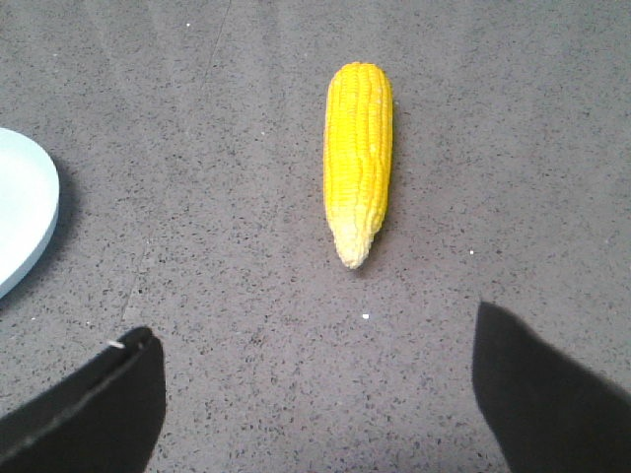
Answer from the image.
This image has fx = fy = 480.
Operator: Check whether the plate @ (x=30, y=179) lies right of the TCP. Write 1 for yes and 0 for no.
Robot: 0
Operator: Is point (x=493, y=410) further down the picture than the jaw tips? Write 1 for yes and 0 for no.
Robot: 1.
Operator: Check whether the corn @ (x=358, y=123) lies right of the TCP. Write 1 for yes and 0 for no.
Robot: 1
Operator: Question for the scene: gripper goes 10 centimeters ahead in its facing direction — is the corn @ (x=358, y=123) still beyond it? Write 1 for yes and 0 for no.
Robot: 1
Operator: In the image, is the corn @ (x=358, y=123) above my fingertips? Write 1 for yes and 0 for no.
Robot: 1.
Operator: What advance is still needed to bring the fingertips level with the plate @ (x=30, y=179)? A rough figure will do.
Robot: Roughly 0.25 meters.
